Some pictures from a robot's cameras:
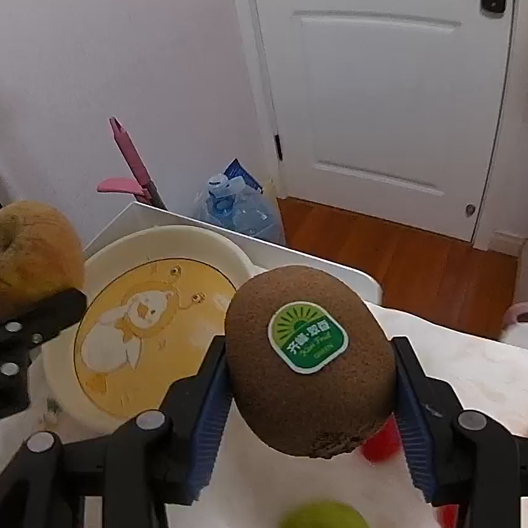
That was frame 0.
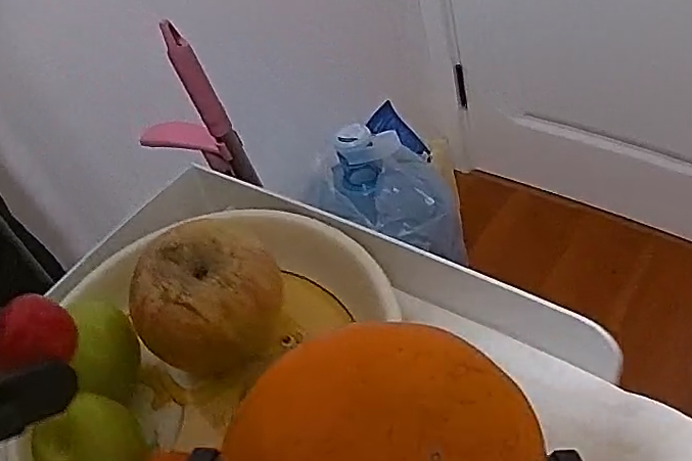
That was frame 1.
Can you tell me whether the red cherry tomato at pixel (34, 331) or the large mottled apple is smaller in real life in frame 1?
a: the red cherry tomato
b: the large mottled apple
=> a
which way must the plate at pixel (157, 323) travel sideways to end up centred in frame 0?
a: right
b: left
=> a
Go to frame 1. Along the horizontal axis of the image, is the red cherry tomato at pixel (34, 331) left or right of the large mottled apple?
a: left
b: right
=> a
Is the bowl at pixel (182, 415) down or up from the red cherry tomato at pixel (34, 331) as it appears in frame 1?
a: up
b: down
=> b
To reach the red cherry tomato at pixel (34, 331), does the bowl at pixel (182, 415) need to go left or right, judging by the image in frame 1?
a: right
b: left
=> b
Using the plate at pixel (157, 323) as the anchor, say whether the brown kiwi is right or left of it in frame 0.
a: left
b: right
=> b
